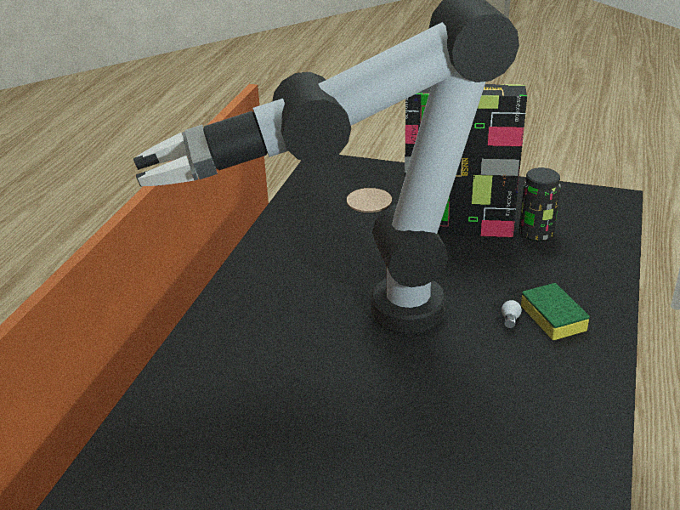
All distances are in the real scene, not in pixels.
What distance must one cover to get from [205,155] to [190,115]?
8.191 ft

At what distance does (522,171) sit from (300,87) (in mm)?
2028

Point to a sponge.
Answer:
(554, 311)

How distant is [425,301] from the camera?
1304 millimetres

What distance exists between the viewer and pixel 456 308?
1.347 m

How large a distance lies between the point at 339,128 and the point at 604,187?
0.776 meters

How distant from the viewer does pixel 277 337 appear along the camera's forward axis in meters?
1.300

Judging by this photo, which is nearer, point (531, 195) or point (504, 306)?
point (504, 306)

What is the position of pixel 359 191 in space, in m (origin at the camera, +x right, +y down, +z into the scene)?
(0.038, -0.127, 1.667)

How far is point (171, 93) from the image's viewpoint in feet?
12.124

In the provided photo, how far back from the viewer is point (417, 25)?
4.351m

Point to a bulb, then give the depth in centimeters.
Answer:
[511,313], 129.5 centimeters

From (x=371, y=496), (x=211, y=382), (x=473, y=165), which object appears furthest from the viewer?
(x=473, y=165)

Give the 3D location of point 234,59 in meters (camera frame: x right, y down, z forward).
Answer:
(-0.510, -0.940, 4.012)

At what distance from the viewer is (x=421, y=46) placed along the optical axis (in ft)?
3.553

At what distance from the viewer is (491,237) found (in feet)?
4.986

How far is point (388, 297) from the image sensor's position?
4.319 feet

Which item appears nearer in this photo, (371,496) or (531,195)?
(371,496)

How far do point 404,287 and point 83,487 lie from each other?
1.762 feet
